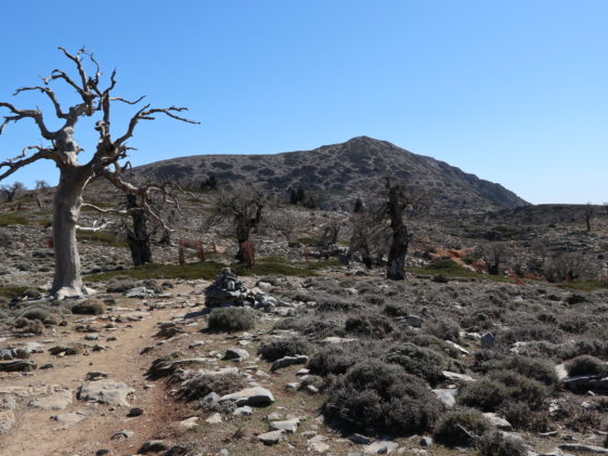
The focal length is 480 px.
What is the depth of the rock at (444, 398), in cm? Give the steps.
Opposite edges: (431, 391), (456, 391)
Real size ≈ 35.4 cm
Apparent size = 456 - 431 = 25 px
Depth = focal length · real size / apparent size = 480 · 35.4 / 25 = 679.7 cm
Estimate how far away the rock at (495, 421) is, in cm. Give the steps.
Opposite edges: (482, 414), (511, 428)
Real size ≈ 40.8 cm
Apparent size = √((511 - 482)² + (428 - 414)²) = 32 px
Depth = focal length · real size / apparent size = 480 · 40.8 / 32 = 612.0 cm
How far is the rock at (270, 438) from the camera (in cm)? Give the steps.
Opposite edges: (257, 440), (285, 433)
Real size ≈ 35.3 cm
Apparent size = √((285 - 257)² + (440 - 433)²) = 29 px
Depth = focal length · real size / apparent size = 480 · 35.3 / 29 = 584.3 cm
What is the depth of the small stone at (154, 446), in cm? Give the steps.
Opposite edges: (137, 449), (167, 446)
Real size ≈ 38.0 cm
Apparent size = √((167 - 137)² + (449 - 446)²) = 30 px
Depth = focal length · real size / apparent size = 480 · 38.0 / 30 = 608.0 cm
